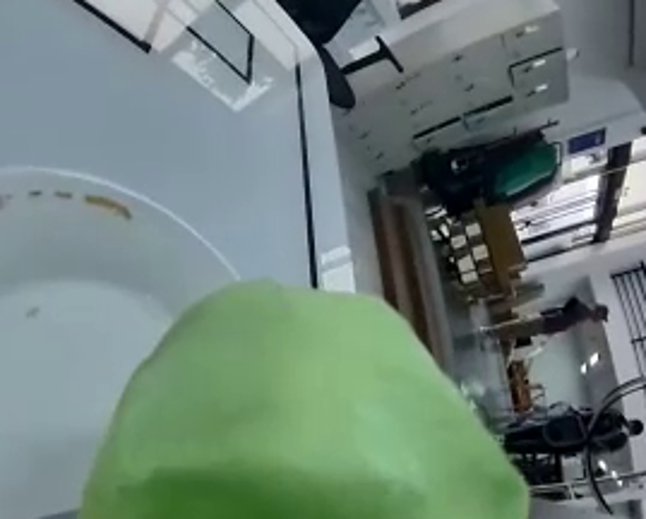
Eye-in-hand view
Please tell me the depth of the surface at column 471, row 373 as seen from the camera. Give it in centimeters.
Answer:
Approximately 341.3 centimeters.
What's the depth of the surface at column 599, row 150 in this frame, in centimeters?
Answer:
Approximately 379.7 centimeters.
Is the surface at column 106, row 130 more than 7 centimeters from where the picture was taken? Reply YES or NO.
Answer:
YES.
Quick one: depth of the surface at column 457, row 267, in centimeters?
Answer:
Approximately 352.0 centimeters.
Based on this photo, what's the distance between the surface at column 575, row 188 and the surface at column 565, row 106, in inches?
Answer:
Approximately 69.4 inches.
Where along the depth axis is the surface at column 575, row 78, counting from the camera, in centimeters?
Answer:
Approximately 297.1 centimeters.
